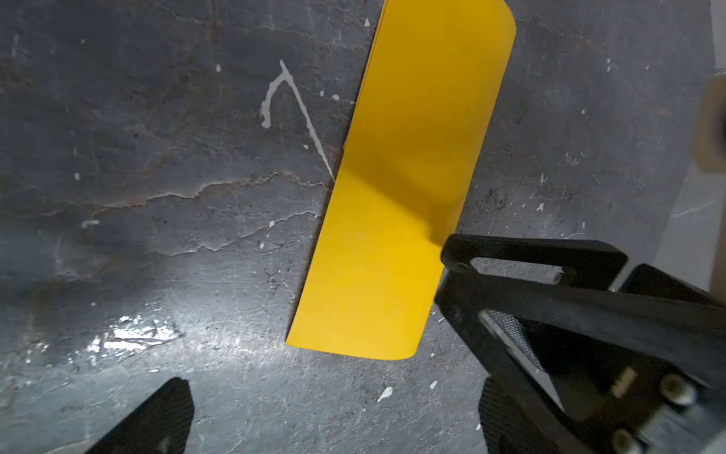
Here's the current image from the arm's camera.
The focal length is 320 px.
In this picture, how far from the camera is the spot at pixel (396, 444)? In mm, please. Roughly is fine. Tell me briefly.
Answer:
I'd say 240 mm.
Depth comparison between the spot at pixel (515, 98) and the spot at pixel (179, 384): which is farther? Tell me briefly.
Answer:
The spot at pixel (515, 98), I'd say.
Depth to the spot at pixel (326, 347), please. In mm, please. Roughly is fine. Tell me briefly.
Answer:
173 mm from the camera.
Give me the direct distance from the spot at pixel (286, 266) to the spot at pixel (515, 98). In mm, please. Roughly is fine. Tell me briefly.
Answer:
Somewhere around 190 mm.
